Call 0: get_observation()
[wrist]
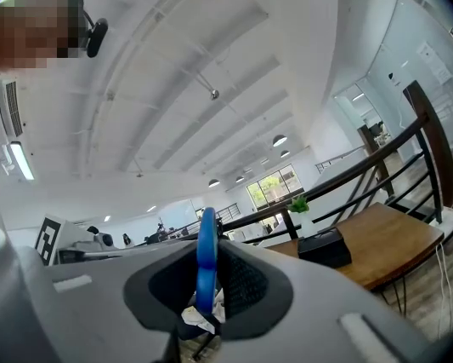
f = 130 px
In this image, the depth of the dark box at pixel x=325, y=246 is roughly 0.55m.
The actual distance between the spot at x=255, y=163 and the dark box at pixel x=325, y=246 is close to 7.26m.
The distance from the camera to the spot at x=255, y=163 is 7.59m.
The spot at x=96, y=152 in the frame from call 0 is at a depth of 2.33m.
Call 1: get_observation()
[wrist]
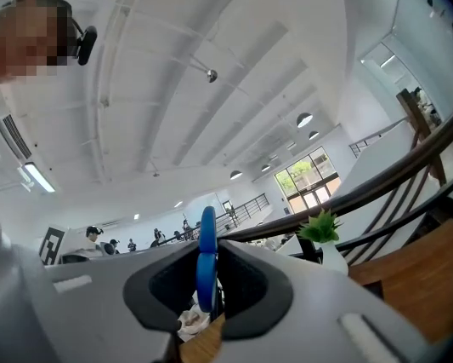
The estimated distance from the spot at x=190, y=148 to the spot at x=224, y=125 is 1.47m.
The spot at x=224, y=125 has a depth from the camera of 4.39m.
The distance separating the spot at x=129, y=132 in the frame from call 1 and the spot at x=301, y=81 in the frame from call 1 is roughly 5.38m.
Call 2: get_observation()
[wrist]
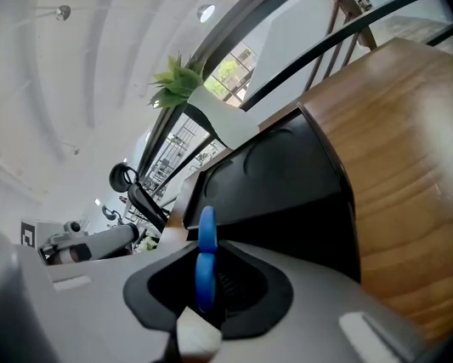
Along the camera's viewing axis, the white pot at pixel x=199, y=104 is 0.28m out.
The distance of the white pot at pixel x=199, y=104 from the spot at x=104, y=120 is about 5.78m.
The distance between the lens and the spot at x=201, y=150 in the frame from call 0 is 5.54m.
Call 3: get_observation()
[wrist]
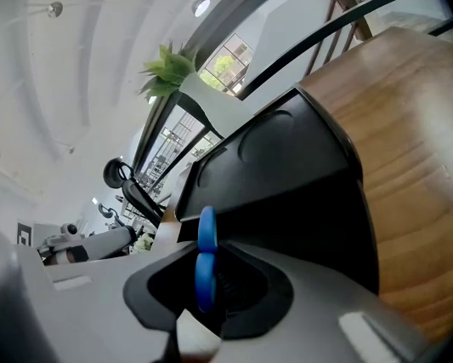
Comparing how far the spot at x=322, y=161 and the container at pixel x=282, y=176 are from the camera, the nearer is the spot at x=322, y=161.
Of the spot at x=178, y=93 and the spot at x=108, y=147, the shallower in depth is the spot at x=178, y=93.
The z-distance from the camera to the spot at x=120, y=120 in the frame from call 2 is 3.81m.
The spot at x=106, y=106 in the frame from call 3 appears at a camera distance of 3.13m.
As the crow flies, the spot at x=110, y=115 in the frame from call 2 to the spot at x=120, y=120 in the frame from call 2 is 0.46m.
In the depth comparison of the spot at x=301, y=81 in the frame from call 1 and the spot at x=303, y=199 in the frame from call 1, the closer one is the spot at x=301, y=81 in the frame from call 1.
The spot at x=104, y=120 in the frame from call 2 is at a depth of 3.35m.
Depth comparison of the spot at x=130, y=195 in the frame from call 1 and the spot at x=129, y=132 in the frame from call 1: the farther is the spot at x=130, y=195 in the frame from call 1.
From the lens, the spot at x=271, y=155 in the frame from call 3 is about 0.13m away.
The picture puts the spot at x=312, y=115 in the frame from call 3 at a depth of 0.11m.
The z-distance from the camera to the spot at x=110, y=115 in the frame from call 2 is 3.47m.
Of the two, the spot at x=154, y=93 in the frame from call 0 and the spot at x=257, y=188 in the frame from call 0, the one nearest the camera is the spot at x=154, y=93 in the frame from call 0.
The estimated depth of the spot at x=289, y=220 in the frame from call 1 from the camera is 0.64m.
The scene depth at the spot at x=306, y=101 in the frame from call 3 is 0.12m.
